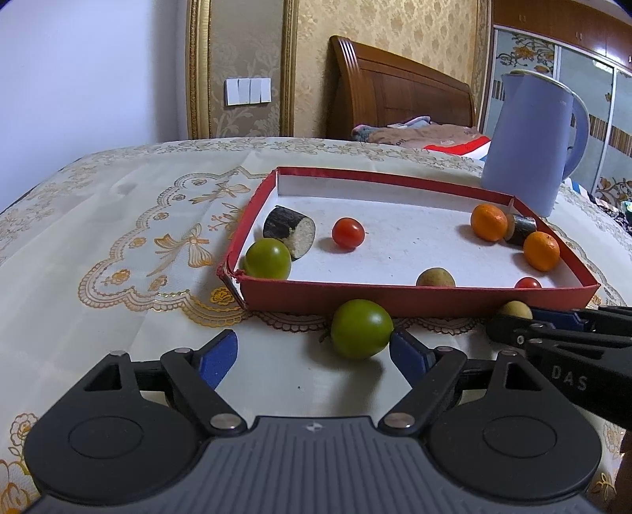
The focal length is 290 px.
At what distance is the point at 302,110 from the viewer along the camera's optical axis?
1064mm

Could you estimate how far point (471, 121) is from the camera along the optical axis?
208.3cm

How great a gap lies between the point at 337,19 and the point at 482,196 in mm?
1134

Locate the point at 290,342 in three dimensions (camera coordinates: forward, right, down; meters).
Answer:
(0.169, -0.013, 0.047)

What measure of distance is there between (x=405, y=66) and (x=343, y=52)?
524 millimetres

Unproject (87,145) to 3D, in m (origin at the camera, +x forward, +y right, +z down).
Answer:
(0.612, -0.645, -0.336)

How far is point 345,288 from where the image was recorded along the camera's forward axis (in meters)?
0.17

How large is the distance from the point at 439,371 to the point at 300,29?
1205 mm

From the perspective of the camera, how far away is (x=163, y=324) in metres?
0.17

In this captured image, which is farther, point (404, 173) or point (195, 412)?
point (404, 173)

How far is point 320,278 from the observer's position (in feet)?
0.71

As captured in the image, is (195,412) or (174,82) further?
(174,82)

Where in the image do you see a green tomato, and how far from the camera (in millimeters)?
(362,328), 147 millimeters

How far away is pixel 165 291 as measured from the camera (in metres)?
0.19

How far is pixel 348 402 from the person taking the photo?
0.454ft

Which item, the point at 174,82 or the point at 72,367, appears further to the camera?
the point at 174,82

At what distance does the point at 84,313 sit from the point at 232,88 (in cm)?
84.8

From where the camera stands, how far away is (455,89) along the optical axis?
176.4cm
